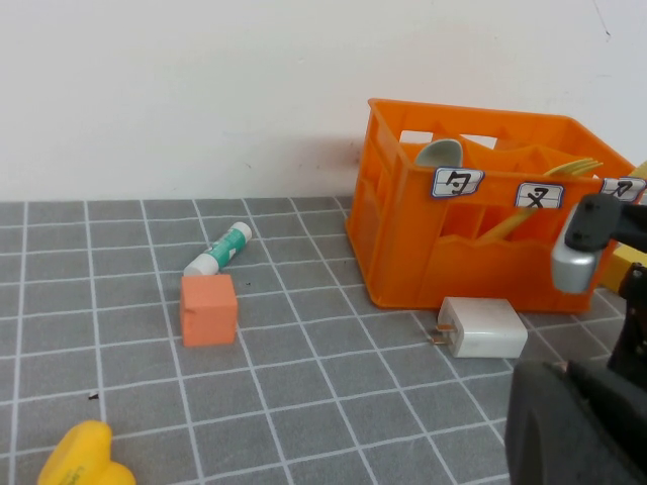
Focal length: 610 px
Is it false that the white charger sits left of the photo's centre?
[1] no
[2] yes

2

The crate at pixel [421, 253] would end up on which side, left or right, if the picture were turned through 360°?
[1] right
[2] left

1

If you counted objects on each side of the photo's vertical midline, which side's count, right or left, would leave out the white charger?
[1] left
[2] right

1

